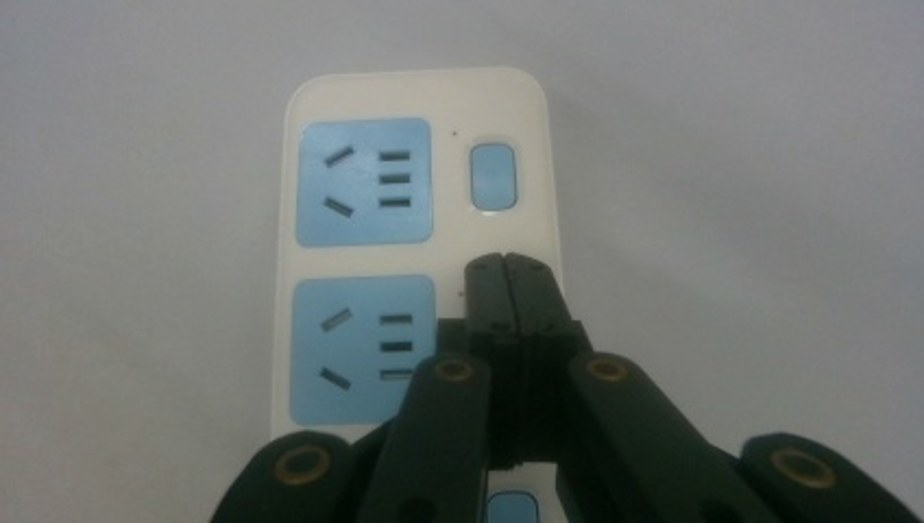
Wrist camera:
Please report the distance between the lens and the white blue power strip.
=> 12.2 cm.
